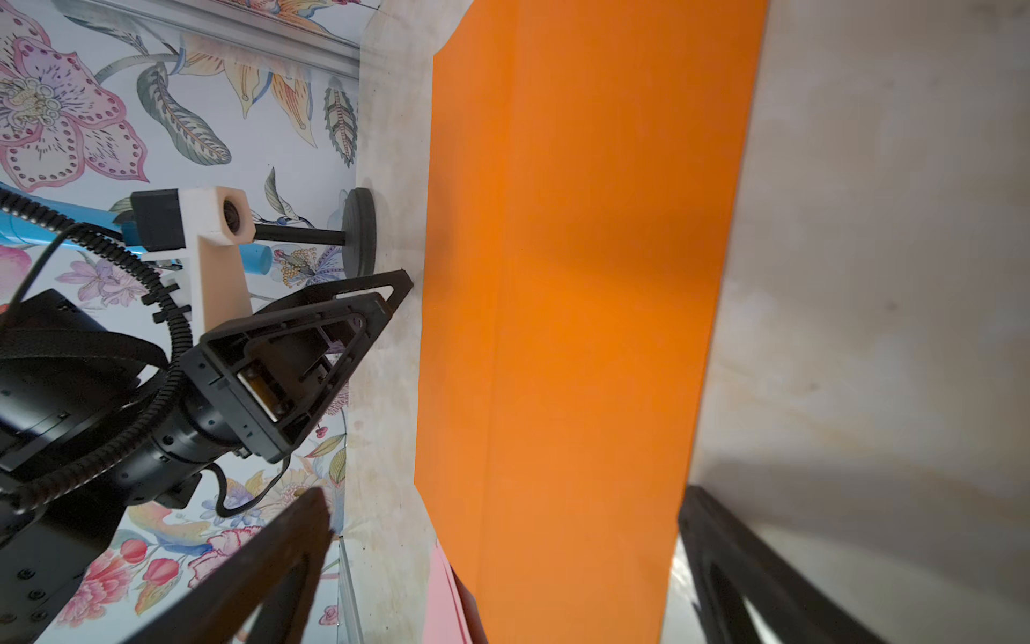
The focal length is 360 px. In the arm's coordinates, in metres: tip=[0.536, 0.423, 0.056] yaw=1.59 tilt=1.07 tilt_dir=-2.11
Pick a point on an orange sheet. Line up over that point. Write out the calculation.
Orange sheet: pixel (591, 101)
Going straight down, the gripper lands at: (609, 479)
Offset right in the picture ≈ -0.006 m
Offset up in the picture ≈ 0.117 m
Picture right, in the arm's axes = (cos(yaw), sin(yaw)) = (cos(1.59), sin(1.59)) = (-0.019, 1.000)
Picture up, in the arm's axes = (-sin(yaw), cos(yaw)) = (-1.000, -0.019)
Move = offset right × picture right + offset up × picture up = -0.006 × (-0.019, 1.000) + 0.117 × (-1.000, -0.019) = (-0.117, -0.008) m
Target = tip + move = (0.536, 0.423) + (-0.117, -0.008) = (0.419, 0.415) m
Length of the move = √((-0.117)² + (-0.008)²) = 0.117 m
Lined up before the move (within 0.02 m)? 0.117 ≥ 0.02, so no
